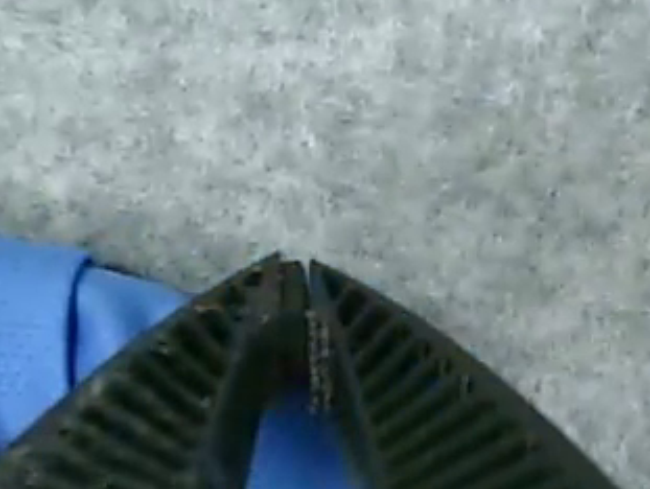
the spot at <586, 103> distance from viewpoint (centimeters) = 13.6
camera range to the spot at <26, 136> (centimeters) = 13.7
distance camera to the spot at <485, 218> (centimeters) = 14.0
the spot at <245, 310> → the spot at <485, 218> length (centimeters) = 4.0
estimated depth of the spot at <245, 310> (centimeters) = 12.1
